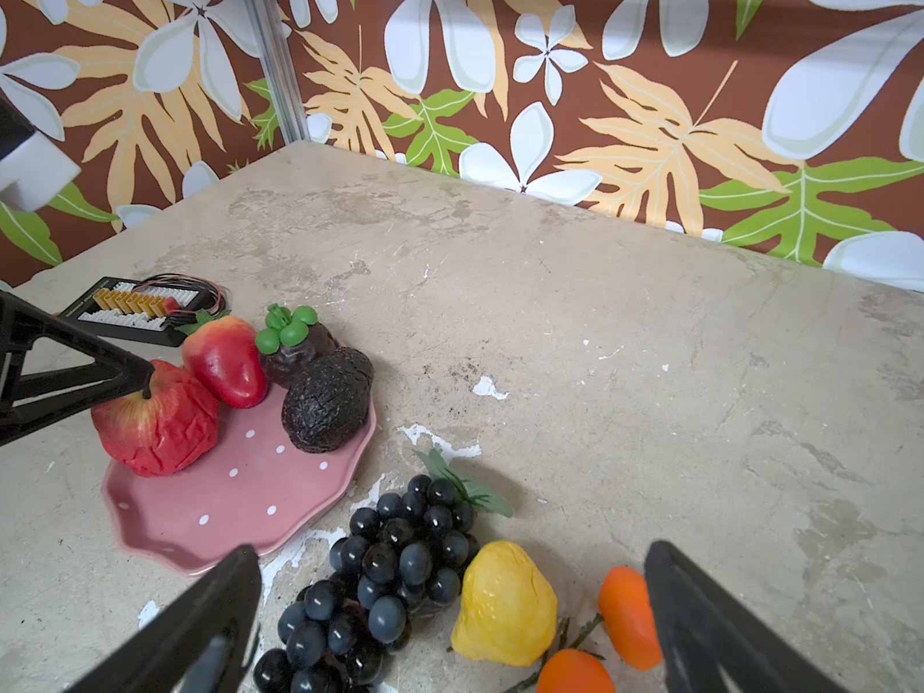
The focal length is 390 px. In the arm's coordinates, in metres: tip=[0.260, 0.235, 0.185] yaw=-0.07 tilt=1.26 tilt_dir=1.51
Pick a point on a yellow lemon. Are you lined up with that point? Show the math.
Yellow lemon: pixel (505, 605)
Where the gripper would land if lowered vertically: (461, 683)
Gap right in the picture ≈ 0.022 m
Gap up in the picture ≈ 0.023 m
Picture right, in the arm's axes = (cos(yaw), sin(yaw)) = (cos(-0.07), sin(-0.07)) = (0.998, -0.070)
Picture up, in the arm's axes = (-sin(yaw), cos(yaw)) = (0.070, 0.998)
Move = gap right * picture right + gap up * picture up = 0.022 * (0.998, -0.070) + 0.023 * (0.070, 0.998) = (0.024, 0.021) m
New position = tip + move = (0.260, 0.235) + (0.024, 0.021) = (0.284, 0.256) m
Length of the move = sqrt(0.024^2 + 0.021^2) = 0.032 m
Lined up (within 0.02 m)? 0.032 >= 0.02, so no
